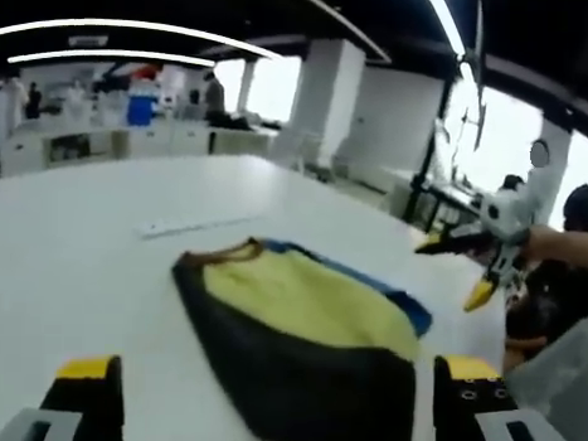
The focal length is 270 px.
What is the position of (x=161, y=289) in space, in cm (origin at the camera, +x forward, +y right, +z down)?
(30.7, -17.0, 8.6)

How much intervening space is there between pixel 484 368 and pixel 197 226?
19.30 inches

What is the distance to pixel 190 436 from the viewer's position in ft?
0.491

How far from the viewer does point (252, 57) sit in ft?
17.929

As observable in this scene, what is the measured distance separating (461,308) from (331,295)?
29.9cm

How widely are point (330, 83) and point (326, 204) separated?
4.117 meters

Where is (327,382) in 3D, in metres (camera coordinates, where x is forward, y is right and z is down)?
(0.198, 0.031, 0.137)

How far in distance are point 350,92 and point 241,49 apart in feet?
9.377

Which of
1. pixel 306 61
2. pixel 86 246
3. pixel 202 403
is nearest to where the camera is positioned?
pixel 202 403

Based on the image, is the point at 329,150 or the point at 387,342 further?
the point at 329,150

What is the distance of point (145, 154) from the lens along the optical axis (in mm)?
2061

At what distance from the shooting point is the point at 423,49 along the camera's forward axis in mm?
3493

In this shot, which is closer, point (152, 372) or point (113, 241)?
point (152, 372)

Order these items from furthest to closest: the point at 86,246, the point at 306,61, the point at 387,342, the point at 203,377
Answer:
the point at 306,61, the point at 86,246, the point at 387,342, the point at 203,377

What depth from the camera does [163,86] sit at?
5064mm

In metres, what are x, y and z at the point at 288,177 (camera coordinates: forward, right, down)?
(1.047, -0.019, -0.171)

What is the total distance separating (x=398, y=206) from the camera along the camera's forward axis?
7.305ft

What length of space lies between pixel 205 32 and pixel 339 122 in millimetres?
3217

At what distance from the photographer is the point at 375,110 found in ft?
15.283

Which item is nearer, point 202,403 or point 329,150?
point 202,403

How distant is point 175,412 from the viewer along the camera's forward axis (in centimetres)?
16.6

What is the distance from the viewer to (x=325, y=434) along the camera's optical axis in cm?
15.7

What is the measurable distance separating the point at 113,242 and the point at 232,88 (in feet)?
20.984
